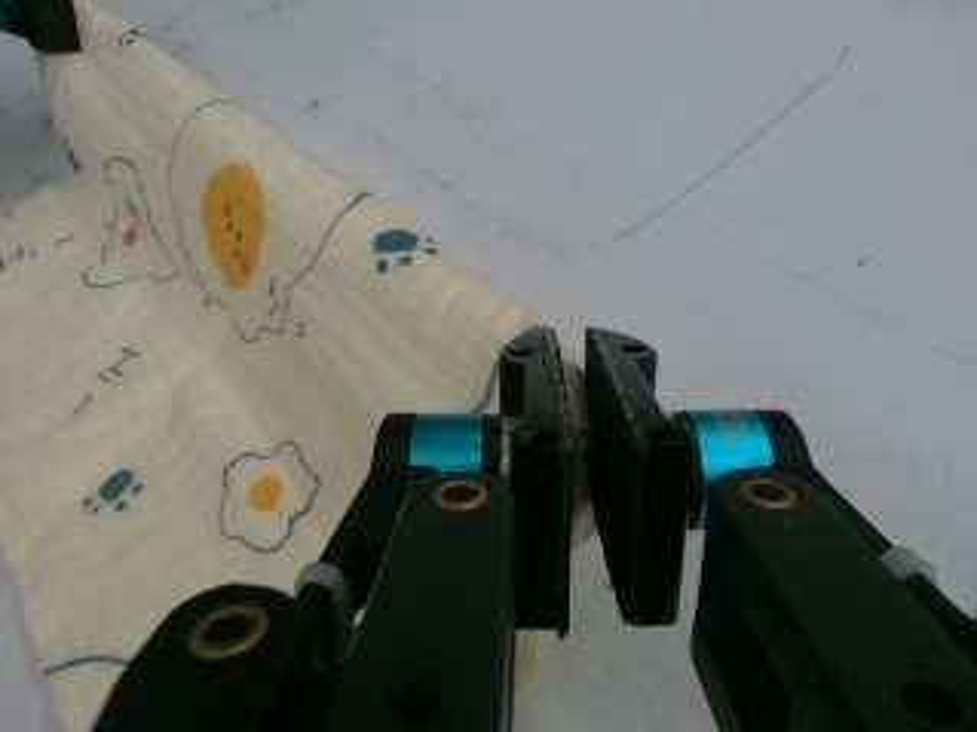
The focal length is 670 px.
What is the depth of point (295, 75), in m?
0.309
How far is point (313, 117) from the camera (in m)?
0.281
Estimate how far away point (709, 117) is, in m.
0.222
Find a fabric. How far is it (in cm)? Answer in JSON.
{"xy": [203, 310], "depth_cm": 21.8}
